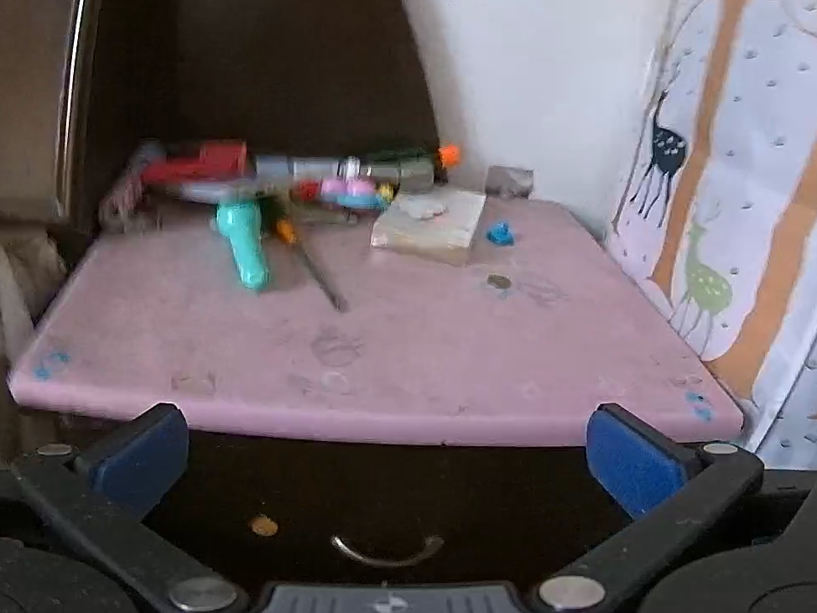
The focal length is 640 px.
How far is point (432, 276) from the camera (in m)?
0.51
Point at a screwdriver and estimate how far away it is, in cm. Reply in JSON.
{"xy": [315, 267], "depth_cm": 48.7}
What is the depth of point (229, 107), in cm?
61.4
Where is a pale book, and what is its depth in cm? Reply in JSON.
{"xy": [427, 223], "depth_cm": 55.6}
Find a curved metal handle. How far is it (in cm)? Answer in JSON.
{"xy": [389, 563], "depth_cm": 39.9}
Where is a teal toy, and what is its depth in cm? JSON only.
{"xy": [244, 245], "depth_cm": 46.1}
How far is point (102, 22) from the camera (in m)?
0.44
